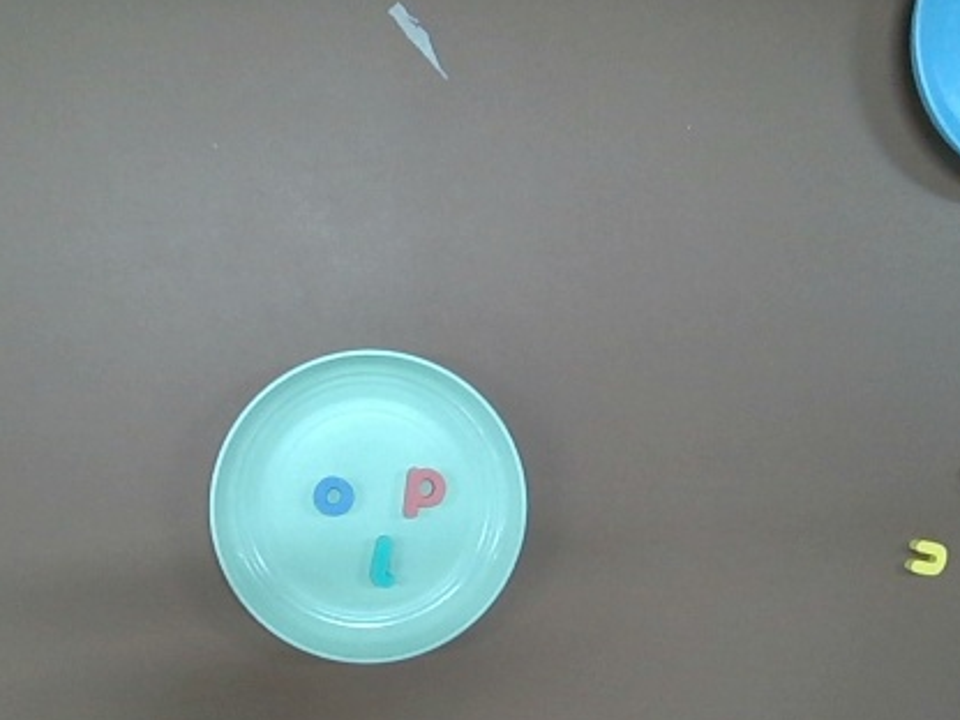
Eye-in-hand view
Question: Tell me if the green plate is wider than 400 mm.
a) No
b) Yes
Answer: a)

Question: Looking at this photo, what's the depth of the green plate?
a) 1034 mm
b) 578 mm
c) 323 mm
d) 1849 mm
Answer: b)

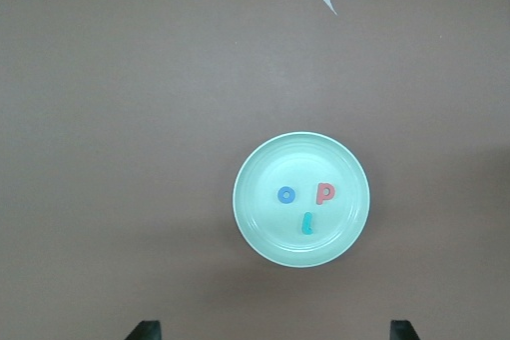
Question: Looking at this photo, what's the depth of the green plate?
a) 320 mm
b) 177 mm
c) 578 mm
Answer: c)

